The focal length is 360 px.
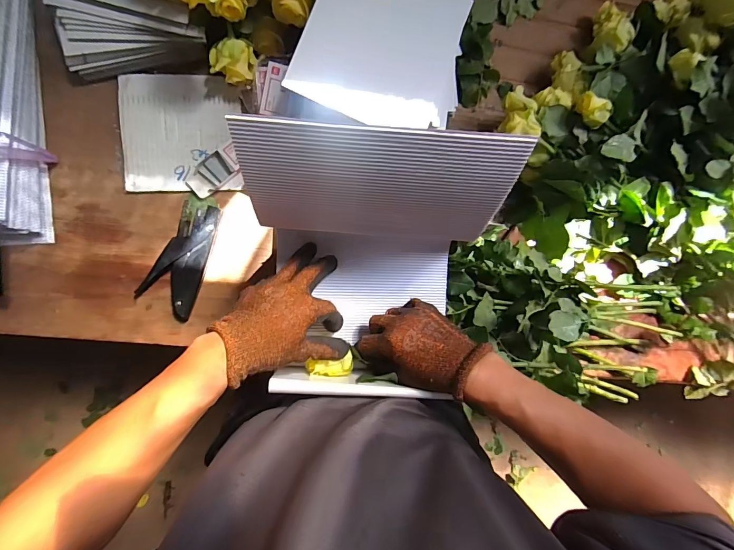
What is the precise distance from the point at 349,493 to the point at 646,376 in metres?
0.604

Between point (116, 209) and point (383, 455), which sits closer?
point (383, 455)

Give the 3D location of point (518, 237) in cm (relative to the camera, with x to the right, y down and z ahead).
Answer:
(23.4, -5.7, 55.5)

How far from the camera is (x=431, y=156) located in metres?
0.294

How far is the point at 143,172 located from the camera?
1.604ft

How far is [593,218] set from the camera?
531 mm

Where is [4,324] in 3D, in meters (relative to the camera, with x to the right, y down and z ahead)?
(-0.471, 0.065, 0.468)

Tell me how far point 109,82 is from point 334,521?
1.894ft

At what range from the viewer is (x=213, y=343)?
0.999 ft

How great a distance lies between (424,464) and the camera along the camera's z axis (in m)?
0.295

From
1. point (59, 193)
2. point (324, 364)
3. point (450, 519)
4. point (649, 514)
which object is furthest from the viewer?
point (59, 193)

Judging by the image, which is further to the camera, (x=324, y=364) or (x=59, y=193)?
(x=59, y=193)

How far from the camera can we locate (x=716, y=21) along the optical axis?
480mm

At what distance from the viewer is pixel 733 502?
1662 millimetres

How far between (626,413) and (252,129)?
192.2cm

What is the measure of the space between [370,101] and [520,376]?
32.4cm

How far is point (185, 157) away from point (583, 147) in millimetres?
548

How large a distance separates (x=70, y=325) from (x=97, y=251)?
107 mm

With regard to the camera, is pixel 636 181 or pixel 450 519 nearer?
pixel 450 519

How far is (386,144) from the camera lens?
0.961ft

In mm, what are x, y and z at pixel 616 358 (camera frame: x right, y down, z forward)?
(415, 139, 599)

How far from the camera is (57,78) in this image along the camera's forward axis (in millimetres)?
475

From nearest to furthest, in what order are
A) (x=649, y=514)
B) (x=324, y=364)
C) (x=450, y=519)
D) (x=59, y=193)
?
(x=450, y=519) → (x=649, y=514) → (x=324, y=364) → (x=59, y=193)
